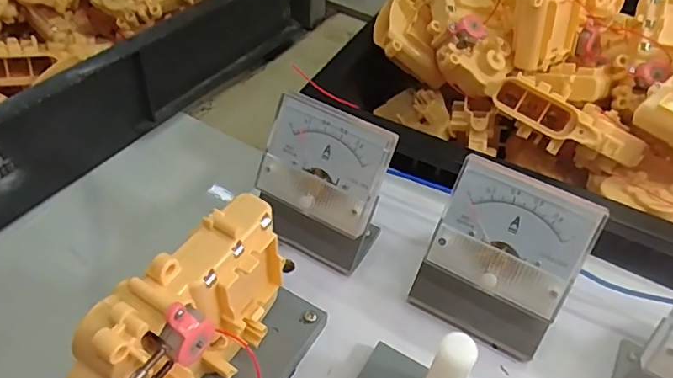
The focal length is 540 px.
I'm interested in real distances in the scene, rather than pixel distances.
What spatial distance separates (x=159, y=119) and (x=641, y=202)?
0.37 metres

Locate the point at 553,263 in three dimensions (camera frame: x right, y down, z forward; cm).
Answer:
(9.7, 3.3, 24.1)

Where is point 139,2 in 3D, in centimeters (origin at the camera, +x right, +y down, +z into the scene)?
(-16.3, -15.4, 43.7)

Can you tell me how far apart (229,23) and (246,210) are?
12.49 inches

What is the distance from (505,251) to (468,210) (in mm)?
25

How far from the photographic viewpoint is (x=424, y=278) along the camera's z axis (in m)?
0.27

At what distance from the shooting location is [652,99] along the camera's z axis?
0.33 meters

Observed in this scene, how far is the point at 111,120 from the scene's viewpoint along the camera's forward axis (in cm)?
41.8

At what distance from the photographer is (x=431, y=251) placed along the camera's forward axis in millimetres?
258

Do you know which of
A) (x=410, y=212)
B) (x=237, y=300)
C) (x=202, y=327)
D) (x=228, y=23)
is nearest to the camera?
(x=202, y=327)

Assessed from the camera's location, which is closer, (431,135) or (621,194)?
(621,194)

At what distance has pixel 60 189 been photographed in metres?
0.41

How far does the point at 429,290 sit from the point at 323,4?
425 millimetres

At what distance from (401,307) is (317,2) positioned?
1.366 feet

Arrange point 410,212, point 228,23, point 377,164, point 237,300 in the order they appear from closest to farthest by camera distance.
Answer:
point 237,300, point 377,164, point 410,212, point 228,23

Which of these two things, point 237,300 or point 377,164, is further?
point 377,164

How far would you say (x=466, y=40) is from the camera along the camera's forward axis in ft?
1.23

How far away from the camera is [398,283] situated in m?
0.29

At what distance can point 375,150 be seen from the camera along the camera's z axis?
0.26 m

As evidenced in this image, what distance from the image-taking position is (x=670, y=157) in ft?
1.18

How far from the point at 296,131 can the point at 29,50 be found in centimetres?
27.3

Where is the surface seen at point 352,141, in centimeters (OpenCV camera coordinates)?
(0.8, -2.4, 26.7)

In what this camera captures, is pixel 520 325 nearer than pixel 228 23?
Yes
